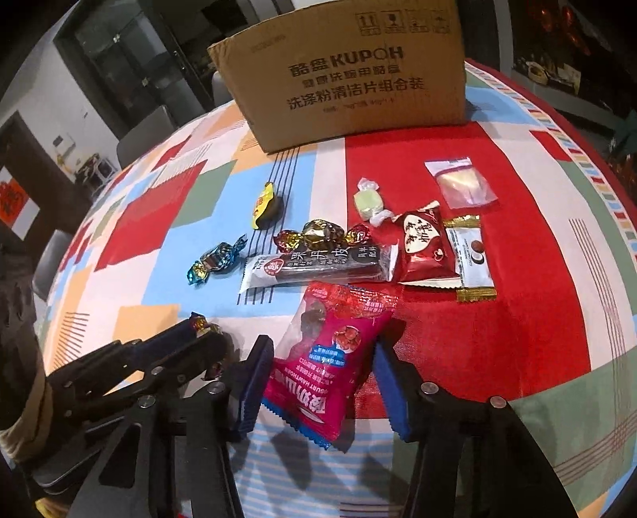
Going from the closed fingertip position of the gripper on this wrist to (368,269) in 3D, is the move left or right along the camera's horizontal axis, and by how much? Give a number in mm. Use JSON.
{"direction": "right", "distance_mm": 24}

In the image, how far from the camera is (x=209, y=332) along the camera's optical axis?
0.131 meters

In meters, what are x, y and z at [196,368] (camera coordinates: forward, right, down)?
(0.114, -0.068, 0.051)

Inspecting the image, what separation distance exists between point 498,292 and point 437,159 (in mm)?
127

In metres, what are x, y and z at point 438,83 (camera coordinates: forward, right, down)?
(0.159, 0.109, -0.180)

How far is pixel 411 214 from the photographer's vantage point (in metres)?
0.139

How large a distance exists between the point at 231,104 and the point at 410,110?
0.528 m

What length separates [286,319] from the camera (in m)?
0.150

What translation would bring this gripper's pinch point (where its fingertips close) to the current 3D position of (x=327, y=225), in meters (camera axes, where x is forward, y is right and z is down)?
(0.023, 0.002, -0.068)

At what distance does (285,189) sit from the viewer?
0.215 metres

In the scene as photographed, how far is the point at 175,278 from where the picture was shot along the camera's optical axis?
0.669 feet

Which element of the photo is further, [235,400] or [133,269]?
[133,269]

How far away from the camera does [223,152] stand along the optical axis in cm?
31.6

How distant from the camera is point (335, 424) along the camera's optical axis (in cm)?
9.3

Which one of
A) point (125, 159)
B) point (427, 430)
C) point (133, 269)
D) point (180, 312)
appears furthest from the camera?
point (125, 159)

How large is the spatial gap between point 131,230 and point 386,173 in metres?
0.380

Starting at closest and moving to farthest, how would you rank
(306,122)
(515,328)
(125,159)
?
(515,328)
(306,122)
(125,159)

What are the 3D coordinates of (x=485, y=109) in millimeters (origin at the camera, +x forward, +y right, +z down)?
(207, 207, -210)

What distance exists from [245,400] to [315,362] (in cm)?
3.9

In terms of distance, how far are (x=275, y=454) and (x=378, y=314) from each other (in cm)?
9.7

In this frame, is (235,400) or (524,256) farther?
(524,256)

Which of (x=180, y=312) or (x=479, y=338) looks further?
(x=180, y=312)

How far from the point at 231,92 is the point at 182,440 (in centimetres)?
27.4

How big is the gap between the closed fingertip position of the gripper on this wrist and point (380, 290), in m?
0.044

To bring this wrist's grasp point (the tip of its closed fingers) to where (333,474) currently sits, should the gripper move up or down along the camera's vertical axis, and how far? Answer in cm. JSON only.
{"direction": "down", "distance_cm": 6.7}

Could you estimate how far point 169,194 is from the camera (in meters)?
0.311

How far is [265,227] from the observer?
0.196 m
